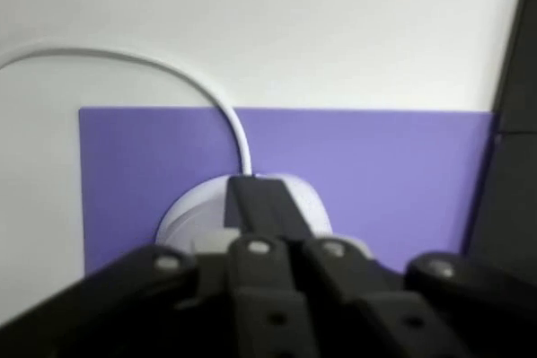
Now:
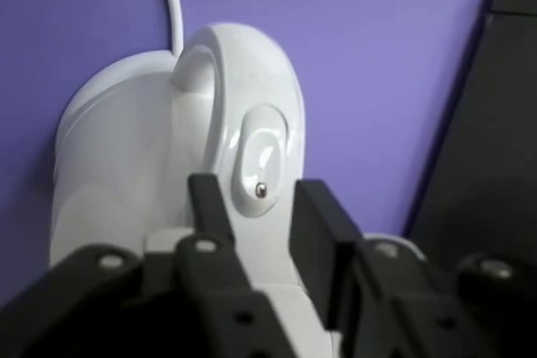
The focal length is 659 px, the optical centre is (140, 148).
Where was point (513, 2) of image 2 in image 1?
[517, 123]
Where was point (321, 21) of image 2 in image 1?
[359, 145]
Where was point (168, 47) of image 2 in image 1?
[240, 171]
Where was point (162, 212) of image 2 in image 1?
hidden
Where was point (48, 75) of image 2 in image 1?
[147, 197]
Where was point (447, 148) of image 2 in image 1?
[477, 234]
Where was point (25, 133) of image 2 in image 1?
[131, 240]
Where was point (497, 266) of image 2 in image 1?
on the gripper
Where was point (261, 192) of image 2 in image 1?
hidden
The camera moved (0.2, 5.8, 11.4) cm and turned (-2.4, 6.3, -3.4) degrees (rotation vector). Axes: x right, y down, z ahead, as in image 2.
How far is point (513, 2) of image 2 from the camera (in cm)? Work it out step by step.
In image 1: (517, 123)
Lens distortion: small
Without the rotation = (517, 123) rotated by (2.4, -6.3, 3.4) degrees = (428, 117)
Disparity in y = 117 - 2 = 115 px
Pixels from centre = 117 - 148 = -31 px
Depth = (focal length * move down - pixels from centre * move ahead) / disparity = (659 * 5.8 - (-31) * 11.4) / 115 = (3822.2 - (-353.4)) / 115 = 4175.6 / 115 = 36.3 cm
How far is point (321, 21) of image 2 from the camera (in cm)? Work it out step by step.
In image 1: (359, 145)
Lens distortion: small
Without the rotation = (359, 145) rotated by (2.4, -6.3, 3.4) degrees = (282, 128)
Disparity in y = 128 - 21 = 107 px
Pixels from centre = 128 - 148 = -20 px
Depth = (focal length * move down - pixels from centre * move ahead) / disparity = (659 * 5.8 - (-20) * 11.4) / 107 = (3822.2 - (-228)) / 107 = 4050.2 / 107 = 37.9 cm
